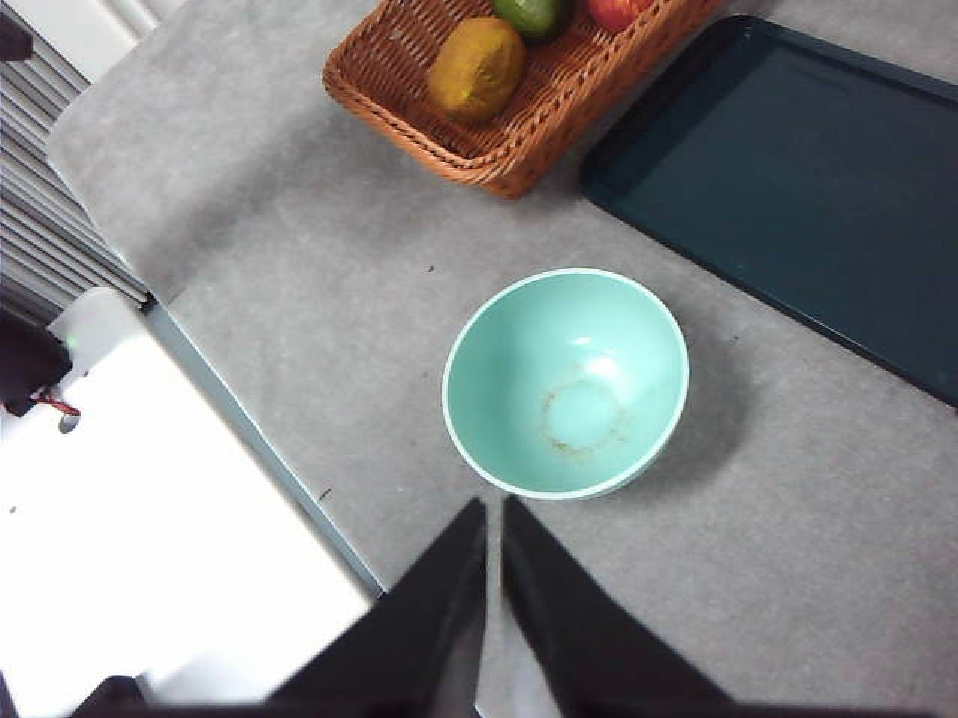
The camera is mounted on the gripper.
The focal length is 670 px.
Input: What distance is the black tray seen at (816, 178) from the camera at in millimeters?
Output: about 381 mm
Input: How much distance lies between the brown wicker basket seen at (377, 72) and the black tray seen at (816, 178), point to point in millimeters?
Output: about 311 mm
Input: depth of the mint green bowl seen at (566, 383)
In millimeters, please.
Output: about 380 mm
